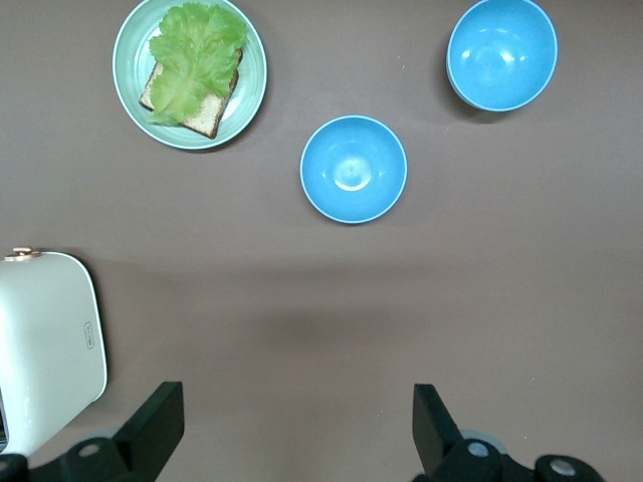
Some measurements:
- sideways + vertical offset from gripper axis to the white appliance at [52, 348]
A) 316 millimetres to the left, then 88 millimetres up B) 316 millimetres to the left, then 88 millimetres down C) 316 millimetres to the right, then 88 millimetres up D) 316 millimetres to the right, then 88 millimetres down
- B
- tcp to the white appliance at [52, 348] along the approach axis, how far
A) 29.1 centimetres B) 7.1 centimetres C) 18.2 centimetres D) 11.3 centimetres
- A
